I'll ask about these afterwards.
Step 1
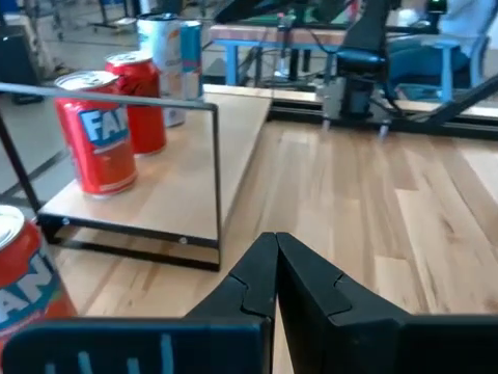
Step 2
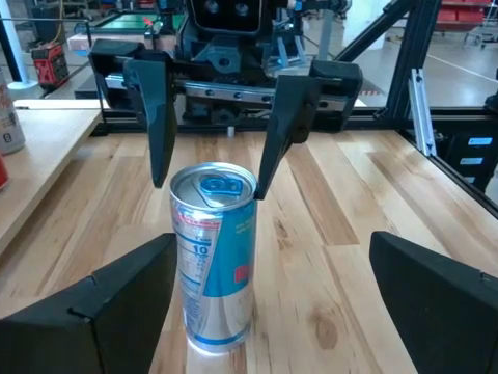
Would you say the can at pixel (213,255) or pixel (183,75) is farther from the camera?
pixel (183,75)
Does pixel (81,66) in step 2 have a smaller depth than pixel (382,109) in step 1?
no
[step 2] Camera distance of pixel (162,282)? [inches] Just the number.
3.6
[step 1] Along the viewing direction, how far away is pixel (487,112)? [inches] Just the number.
27.7
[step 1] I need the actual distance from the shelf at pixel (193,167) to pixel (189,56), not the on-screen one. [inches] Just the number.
7.5
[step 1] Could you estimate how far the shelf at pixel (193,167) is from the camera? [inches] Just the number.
17.0
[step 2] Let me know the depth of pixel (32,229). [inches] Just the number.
14.3
